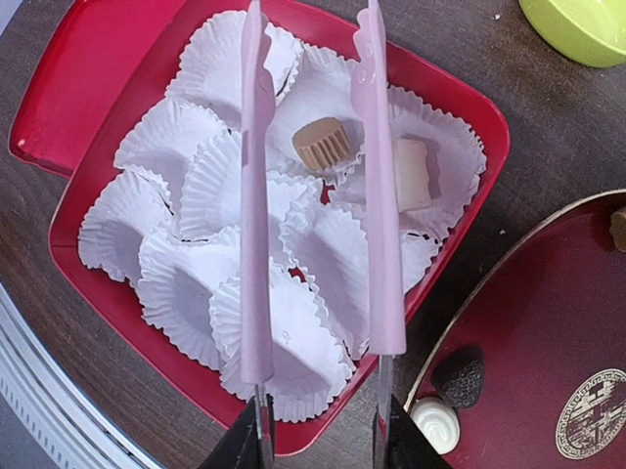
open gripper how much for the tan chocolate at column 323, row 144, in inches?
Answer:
1.0 inches
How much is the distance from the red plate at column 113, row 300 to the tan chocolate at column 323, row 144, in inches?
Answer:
5.6 inches
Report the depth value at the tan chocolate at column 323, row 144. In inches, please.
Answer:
6.3 inches
